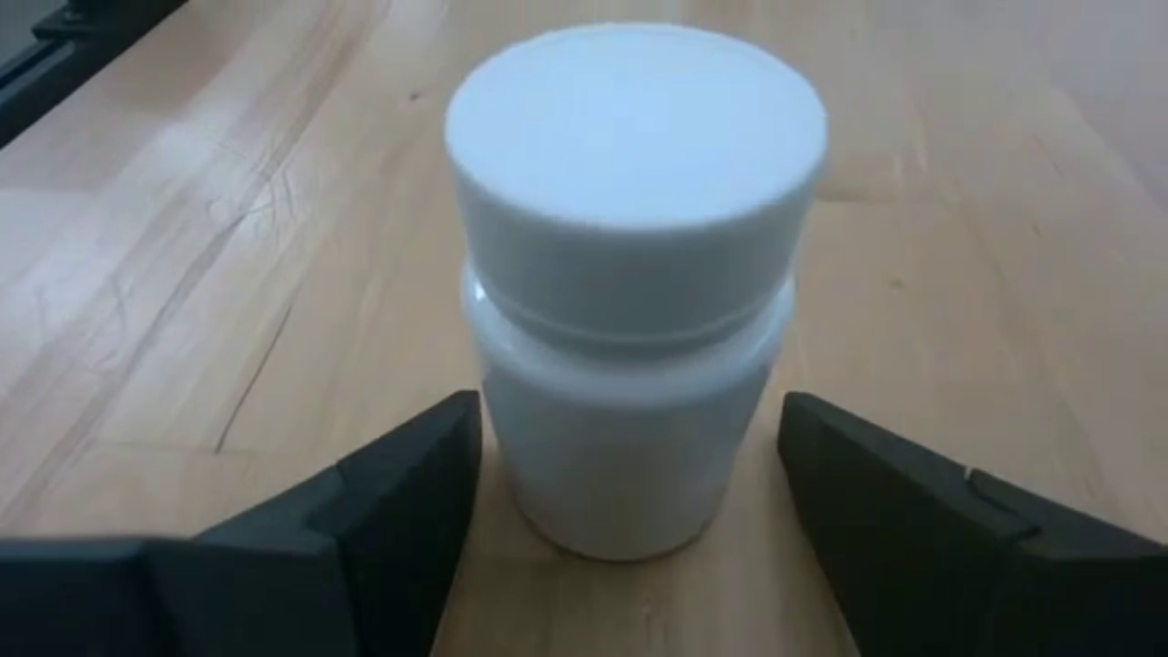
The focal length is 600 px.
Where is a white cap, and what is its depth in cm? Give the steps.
Position in the image: (639, 130)
Endpoints: (457, 183), (813, 183)
Size in the image = 813 - 457 = 356 px
True size: about 3.2 cm
Distance from the camera = focal length * true size / size in the image = 600 * 3.2 / 356 = 5.4 cm
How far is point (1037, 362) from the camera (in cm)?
12.4
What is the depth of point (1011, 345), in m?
0.13
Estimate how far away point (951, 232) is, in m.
0.15
